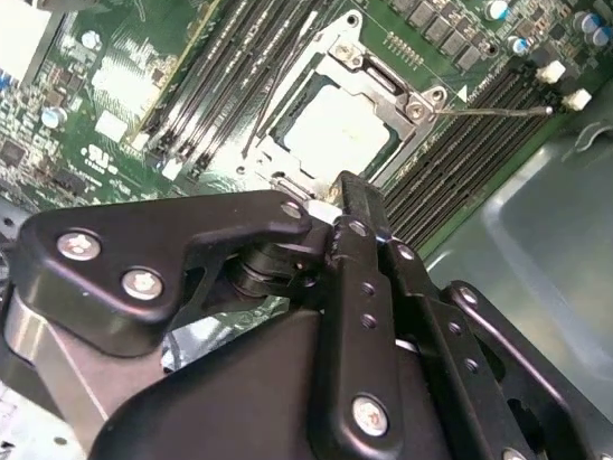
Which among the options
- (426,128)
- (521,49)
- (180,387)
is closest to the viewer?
(180,387)

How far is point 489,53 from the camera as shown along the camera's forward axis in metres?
0.213

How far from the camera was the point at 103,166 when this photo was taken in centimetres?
24.6

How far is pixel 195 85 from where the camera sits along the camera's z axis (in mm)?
221

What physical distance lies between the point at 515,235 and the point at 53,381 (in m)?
0.210

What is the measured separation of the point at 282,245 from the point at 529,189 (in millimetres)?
176

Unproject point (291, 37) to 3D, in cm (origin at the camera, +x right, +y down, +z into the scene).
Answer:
(-0.7, -9.2, 21.1)

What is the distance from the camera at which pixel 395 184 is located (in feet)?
0.807

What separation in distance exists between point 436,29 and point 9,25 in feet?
0.645

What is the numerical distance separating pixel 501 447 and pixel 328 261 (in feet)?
0.177

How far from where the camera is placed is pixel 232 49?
0.698 feet

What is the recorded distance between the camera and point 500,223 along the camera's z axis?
0.772 feet

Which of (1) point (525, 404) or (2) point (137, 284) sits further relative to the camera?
(1) point (525, 404)

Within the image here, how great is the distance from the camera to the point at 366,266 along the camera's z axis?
101 millimetres

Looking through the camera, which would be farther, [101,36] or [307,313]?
[101,36]

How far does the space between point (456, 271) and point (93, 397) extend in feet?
0.692

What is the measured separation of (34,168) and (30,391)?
20.5 cm

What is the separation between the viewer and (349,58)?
0.690 feet

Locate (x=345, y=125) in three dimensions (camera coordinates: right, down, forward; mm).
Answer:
(20, -53, 224)

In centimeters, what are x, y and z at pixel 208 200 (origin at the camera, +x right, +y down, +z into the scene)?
(-2.2, -0.7, 10.0)

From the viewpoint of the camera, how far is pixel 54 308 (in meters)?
0.068

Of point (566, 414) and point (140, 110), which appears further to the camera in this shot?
point (140, 110)

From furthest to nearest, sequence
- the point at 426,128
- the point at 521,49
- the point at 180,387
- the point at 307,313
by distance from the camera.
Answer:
the point at 426,128
the point at 521,49
the point at 307,313
the point at 180,387
